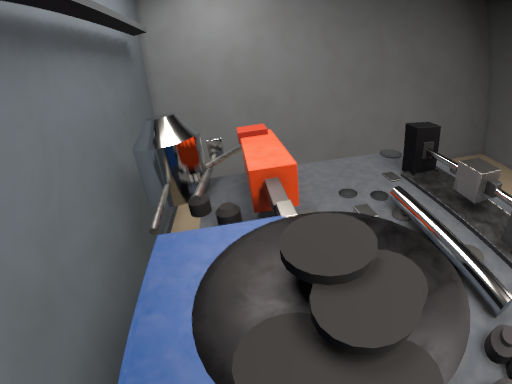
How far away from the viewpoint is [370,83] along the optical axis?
8.379 feet

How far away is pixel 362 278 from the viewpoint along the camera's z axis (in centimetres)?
35.0

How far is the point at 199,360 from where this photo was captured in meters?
0.309

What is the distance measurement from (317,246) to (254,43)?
7.992 ft

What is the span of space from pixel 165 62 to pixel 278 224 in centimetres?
235.5

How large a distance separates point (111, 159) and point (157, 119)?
0.582 meters

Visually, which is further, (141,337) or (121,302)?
(121,302)

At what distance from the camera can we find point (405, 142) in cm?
117.4

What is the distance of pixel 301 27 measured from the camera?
222.0 centimetres

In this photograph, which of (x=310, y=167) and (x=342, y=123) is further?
(x=342, y=123)

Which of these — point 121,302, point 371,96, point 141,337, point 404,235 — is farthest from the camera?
point 371,96

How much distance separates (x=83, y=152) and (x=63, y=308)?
2.560ft

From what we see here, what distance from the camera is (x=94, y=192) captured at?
46.90 inches

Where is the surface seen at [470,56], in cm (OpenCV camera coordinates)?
(314.6, -198.8, 242.5)

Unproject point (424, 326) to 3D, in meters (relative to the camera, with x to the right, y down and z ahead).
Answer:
(0.251, 0.200, 0.285)

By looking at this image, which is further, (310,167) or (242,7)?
(242,7)

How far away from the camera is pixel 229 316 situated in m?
0.370

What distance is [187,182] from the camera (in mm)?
1190

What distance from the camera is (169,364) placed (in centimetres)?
30.2

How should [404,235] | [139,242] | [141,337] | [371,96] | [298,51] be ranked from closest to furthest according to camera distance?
[141,337] < [404,235] < [139,242] < [298,51] < [371,96]

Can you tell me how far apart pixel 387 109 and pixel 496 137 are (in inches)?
91.65

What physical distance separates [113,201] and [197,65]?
5.322 ft

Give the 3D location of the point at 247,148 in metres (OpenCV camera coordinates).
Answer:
(-0.036, -0.187, 1.086)
